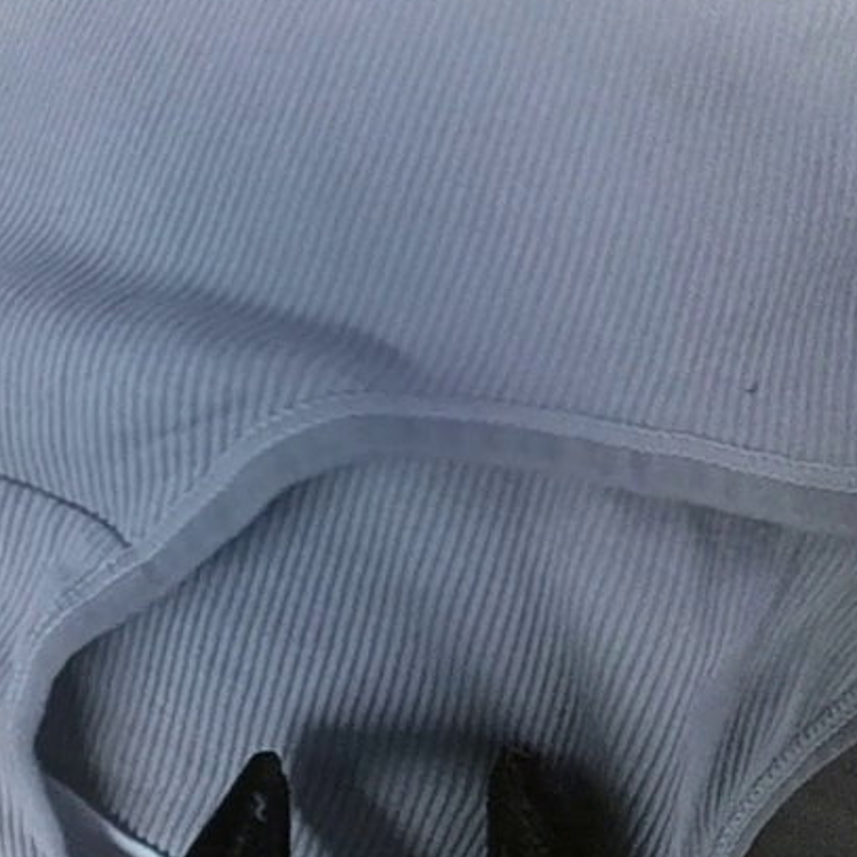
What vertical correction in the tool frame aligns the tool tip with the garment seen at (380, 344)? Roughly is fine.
Up by 6 cm
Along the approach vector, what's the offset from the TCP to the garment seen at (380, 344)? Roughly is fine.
About 3 cm
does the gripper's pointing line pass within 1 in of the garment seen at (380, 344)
No
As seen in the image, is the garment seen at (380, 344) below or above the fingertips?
Above
